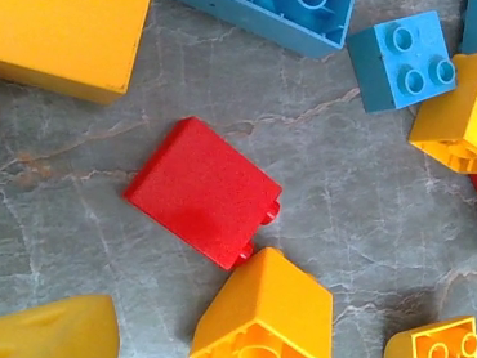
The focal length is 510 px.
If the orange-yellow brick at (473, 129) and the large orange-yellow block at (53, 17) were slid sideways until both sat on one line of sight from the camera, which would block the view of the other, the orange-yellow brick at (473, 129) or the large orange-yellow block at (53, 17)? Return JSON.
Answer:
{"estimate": "the large orange-yellow block"}
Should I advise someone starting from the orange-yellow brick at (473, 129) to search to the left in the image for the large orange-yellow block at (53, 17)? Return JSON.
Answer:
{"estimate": "yes"}
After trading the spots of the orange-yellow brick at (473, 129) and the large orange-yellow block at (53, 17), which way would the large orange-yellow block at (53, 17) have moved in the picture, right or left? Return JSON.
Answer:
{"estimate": "right"}
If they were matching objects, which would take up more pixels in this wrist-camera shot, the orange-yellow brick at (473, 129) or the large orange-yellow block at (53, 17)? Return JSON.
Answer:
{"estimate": "the large orange-yellow block"}
